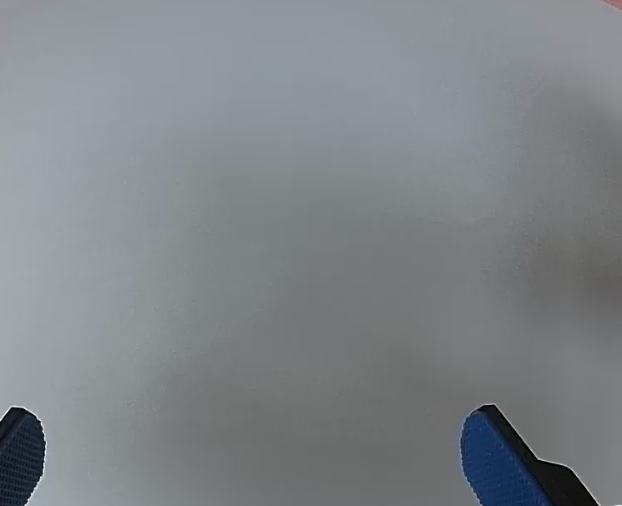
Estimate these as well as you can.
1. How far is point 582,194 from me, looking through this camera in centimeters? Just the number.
21.4
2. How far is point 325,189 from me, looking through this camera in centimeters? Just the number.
20.4
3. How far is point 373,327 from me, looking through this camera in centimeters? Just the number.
16.9
